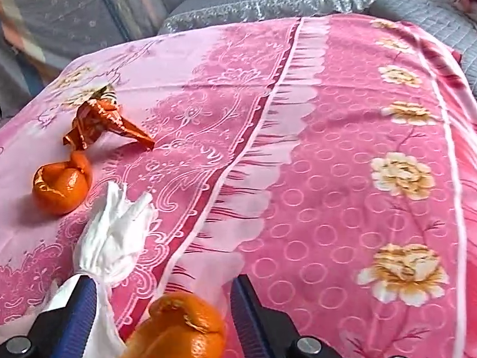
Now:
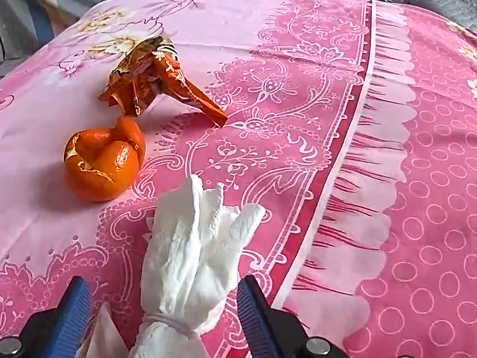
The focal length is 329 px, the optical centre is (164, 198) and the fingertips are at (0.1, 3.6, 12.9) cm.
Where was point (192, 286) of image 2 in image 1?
[100, 250]
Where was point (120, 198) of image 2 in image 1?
[75, 211]
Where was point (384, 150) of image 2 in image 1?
[280, 143]
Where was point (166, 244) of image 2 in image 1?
[87, 227]
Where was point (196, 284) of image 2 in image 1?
[103, 248]
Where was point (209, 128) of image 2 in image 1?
[143, 153]
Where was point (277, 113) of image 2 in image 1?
[196, 132]
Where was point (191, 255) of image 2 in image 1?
[100, 230]
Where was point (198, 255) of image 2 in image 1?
[106, 231]
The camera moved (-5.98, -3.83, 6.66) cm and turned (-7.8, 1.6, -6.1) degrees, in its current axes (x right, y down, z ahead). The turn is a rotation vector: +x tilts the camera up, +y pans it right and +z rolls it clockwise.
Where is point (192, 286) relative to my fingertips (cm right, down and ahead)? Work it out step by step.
Match in image 1: (100, 250)
Lens distortion: small
With the camera's turn undone = (100, 250) rotated by (7.8, -1.6, 6.1) degrees = (88, 198)
Parallax in x = 88 - 192 = -104 px
Pixels from centre = 88 - 164 = -76 px
Depth = (focal length * move right - pixels from centre * move ahead) / parallax = (329 * (-5.98) - (-76) * 6.66) / (-104) = (-1967.42 - (-506.16)) / (-104) = -1461.26 / (-104) = 14.1 cm
Right of the camera: about 1.2 cm
Down from the camera: about 3.9 cm
From the fingertips = (right, down, depth) - fingertips = (1.2, 3.9, 14.1) - (0.1, 3.6, 12.9) = (1.1, 0.3, 1.2) cm
Is that point where the fingertips would close? maybe
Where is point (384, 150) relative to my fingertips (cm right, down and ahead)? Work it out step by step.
Match in image 1: (280, 143)
Lens distortion: too large to triangulate
Depth by eye: about 19.2 cm
Right of the camera: about 15.5 cm
Down from the camera: about -3.3 cm
From the fingertips = (right, down, depth) - fingertips = (15.5, -3.3, 19.2) - (0.1, 3.6, 12.9) = (15.4, -6.9, 6.3) cm
Is that point where the fingertips would close? no
